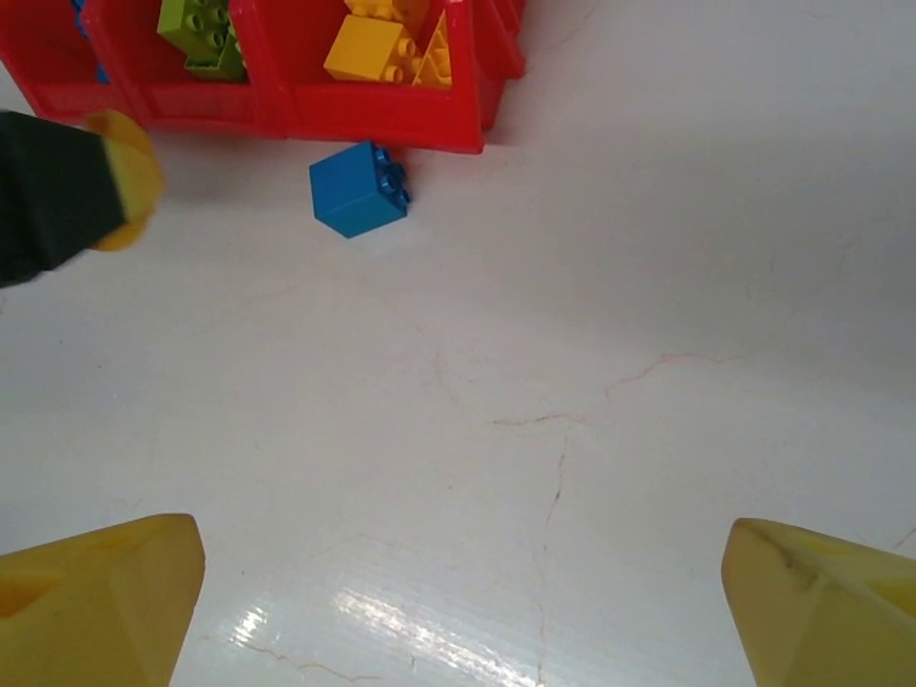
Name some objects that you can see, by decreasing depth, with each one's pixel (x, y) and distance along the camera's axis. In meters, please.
1. green toy block: [231, 65]; 0.350 m
2. red plastic bin: [126, 66]; 0.330 m
3. yellow toy block: [364, 49]; 0.292 m
4. yellow toy block: [434, 70]; 0.283 m
5. blue toy block: [359, 189]; 0.282 m

